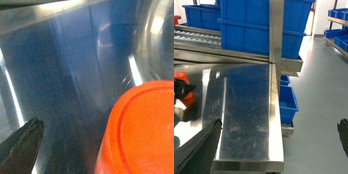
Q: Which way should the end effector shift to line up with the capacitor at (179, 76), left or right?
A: Left.
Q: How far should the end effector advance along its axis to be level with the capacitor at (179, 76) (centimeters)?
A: 32.8 centimetres.
